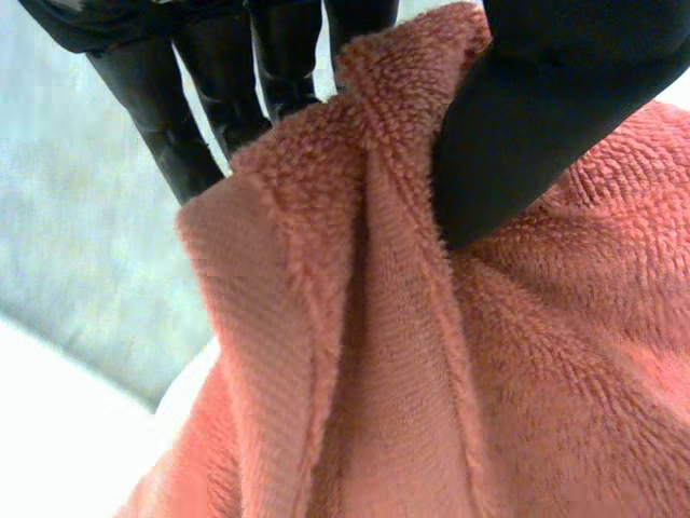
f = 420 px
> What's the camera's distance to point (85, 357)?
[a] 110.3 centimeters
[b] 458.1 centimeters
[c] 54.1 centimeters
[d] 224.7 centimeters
c
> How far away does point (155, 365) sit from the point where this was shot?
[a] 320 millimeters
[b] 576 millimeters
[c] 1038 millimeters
b
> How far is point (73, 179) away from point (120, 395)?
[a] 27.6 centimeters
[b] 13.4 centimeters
a
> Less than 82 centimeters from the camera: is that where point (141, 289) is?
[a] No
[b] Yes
b
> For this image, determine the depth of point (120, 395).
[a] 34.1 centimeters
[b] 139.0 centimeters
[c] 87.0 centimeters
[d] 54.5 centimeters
d
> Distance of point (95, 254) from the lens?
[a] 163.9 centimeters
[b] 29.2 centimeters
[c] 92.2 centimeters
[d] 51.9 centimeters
d
